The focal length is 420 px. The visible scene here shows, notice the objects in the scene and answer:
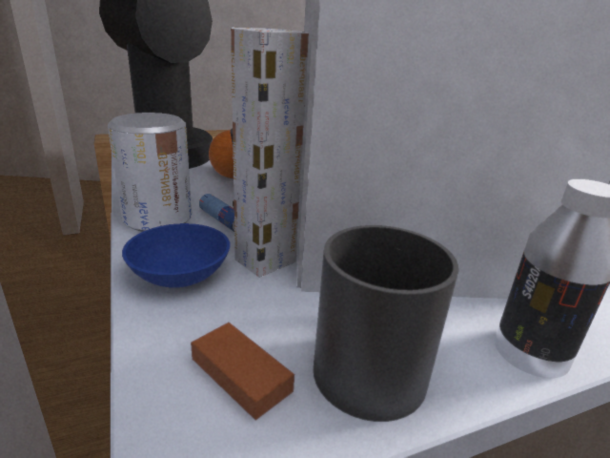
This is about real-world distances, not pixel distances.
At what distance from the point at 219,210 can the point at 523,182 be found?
0.29 metres

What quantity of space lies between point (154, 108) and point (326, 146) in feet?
1.25

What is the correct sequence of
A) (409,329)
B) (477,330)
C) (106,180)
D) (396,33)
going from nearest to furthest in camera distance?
(409,329)
(396,33)
(477,330)
(106,180)

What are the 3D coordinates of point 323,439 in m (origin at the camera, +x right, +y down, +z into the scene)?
(0.011, 0.119, 0.239)

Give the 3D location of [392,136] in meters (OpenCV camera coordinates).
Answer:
(0.063, -0.067, 0.306)

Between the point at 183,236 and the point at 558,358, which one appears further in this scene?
the point at 183,236

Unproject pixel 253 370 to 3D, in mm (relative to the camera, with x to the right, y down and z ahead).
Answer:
(-32, 87, 260)

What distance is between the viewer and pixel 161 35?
1.763ft

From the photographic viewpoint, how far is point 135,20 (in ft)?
1.68

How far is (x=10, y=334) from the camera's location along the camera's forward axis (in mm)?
770

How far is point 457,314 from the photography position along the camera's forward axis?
35.0 cm

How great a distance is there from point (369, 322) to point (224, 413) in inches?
4.15

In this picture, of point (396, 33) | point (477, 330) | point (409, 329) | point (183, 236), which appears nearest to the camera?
point (409, 329)

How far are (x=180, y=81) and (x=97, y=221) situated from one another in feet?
6.58

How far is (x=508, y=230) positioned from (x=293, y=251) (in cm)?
18.6

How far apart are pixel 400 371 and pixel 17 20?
2.16 meters

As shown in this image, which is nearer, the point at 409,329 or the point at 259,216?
the point at 409,329

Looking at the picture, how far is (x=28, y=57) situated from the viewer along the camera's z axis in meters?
1.80

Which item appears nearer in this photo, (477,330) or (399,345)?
(399,345)

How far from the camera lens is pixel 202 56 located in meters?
2.51

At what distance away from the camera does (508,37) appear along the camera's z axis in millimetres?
278

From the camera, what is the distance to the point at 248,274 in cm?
38.5

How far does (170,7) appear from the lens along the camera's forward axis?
1.745 ft
